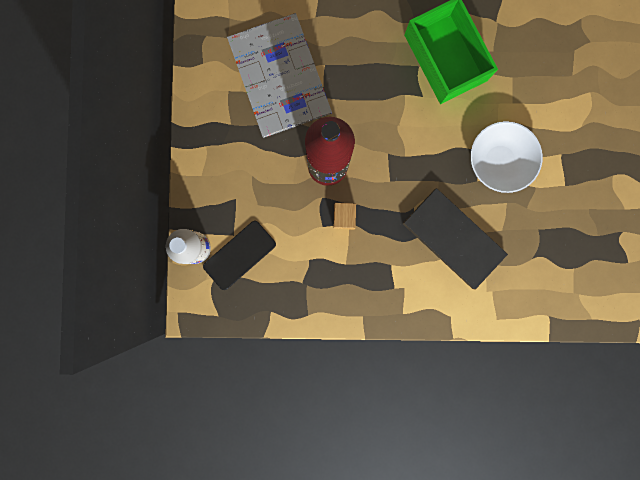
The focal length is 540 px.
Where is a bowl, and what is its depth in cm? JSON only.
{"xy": [506, 157], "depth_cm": 117.6}
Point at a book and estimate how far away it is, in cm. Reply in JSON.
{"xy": [279, 75], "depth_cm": 117.5}
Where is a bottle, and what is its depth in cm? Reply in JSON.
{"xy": [329, 150], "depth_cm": 90.8}
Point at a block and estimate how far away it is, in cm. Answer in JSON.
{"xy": [344, 215], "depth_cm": 113.1}
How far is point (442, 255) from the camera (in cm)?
114.3
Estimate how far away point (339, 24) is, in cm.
119.3
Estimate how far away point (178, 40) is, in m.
1.19
